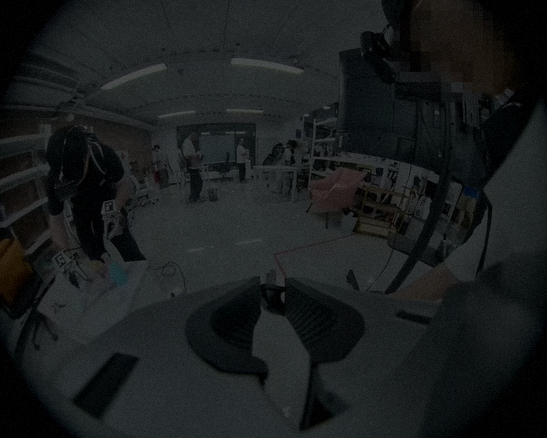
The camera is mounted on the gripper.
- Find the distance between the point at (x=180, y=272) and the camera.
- 103.2 cm
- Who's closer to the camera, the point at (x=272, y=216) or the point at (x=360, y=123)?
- The point at (x=360, y=123)
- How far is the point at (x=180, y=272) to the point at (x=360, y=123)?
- 174.8 cm
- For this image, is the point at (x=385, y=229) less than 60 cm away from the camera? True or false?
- False
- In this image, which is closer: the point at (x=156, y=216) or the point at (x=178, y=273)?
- The point at (x=178, y=273)
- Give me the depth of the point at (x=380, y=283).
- 92.7 cm
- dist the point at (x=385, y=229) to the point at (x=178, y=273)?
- 262.5 cm
